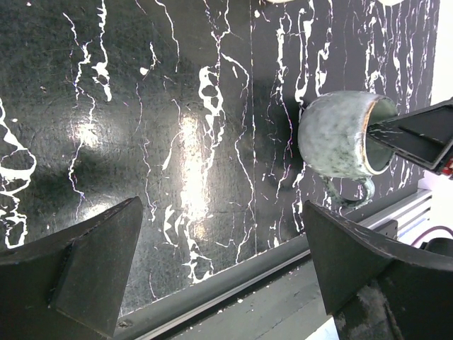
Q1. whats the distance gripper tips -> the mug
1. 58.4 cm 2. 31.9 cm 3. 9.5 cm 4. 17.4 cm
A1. 4

